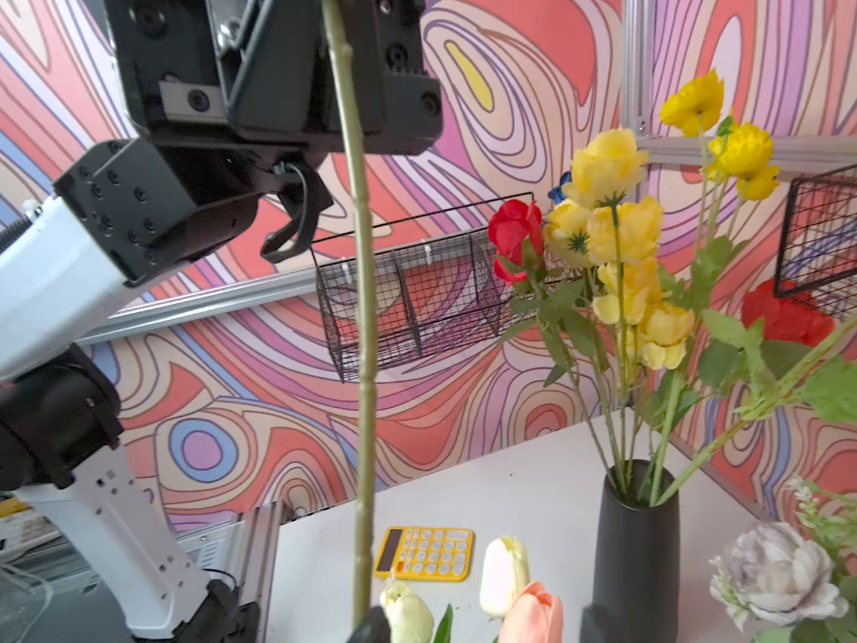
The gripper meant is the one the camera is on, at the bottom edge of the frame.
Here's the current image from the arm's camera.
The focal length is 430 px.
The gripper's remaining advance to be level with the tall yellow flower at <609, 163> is twenty-four centimetres.
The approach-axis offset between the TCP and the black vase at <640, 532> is twenty-six centimetres.
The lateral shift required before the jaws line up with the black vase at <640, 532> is fifteen centimetres right.
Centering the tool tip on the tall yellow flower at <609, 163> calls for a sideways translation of eight centimetres right.
